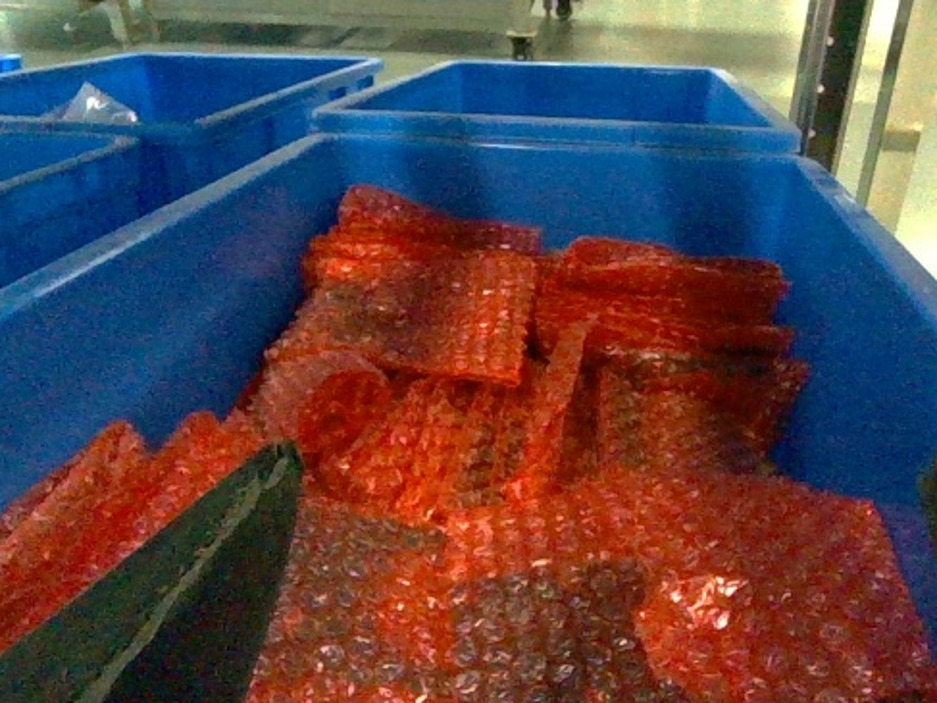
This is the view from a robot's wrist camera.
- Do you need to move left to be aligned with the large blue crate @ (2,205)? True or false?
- True
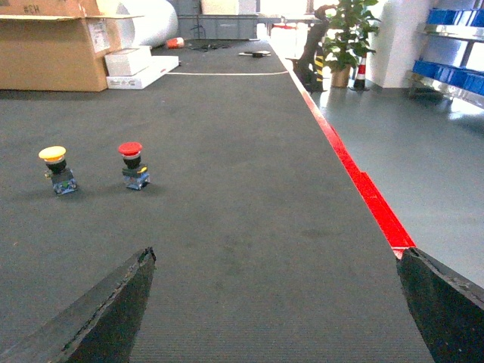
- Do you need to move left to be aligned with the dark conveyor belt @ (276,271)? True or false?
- False
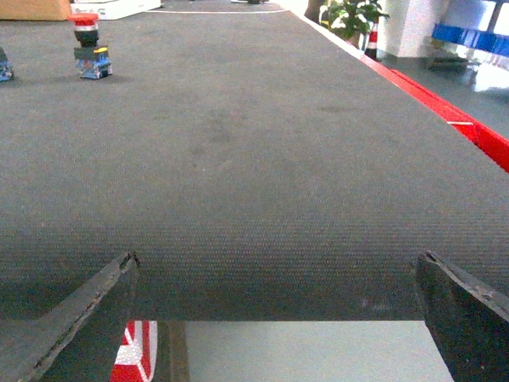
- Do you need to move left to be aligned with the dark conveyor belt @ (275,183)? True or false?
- False
